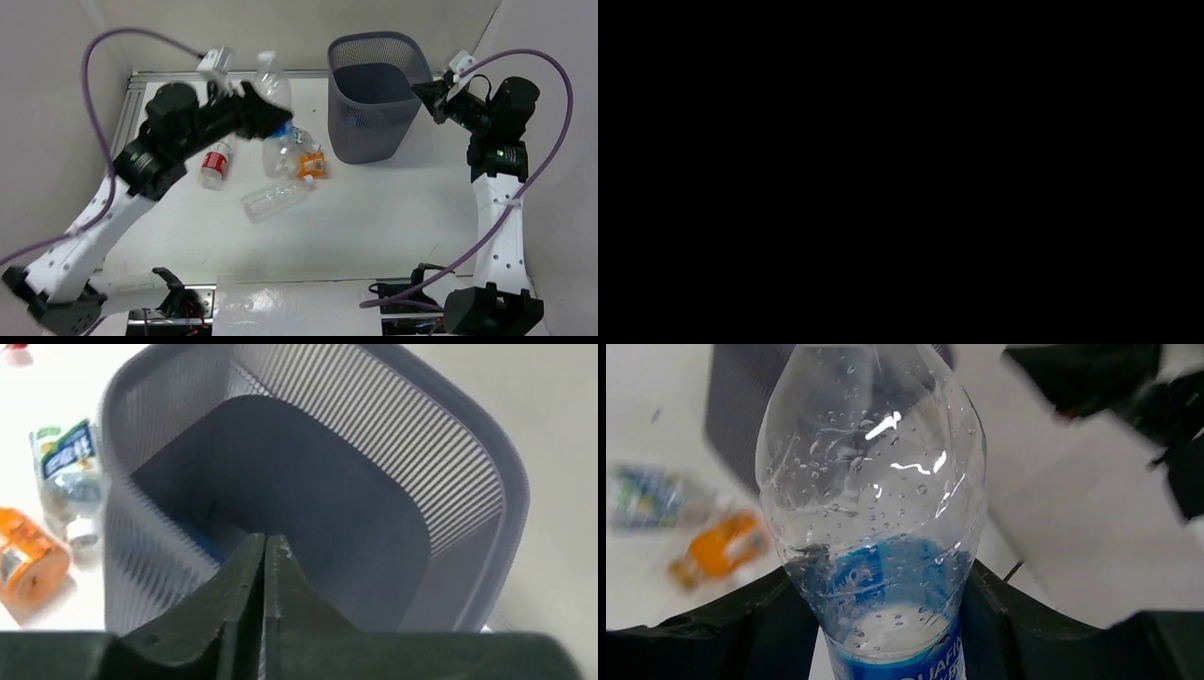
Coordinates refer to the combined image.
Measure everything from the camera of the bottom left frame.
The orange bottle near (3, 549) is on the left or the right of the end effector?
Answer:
left
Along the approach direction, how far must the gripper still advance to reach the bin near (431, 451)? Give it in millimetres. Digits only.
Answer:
203
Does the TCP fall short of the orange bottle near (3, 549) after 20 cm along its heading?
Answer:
No
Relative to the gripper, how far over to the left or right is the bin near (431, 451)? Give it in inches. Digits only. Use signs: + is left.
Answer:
-4.8
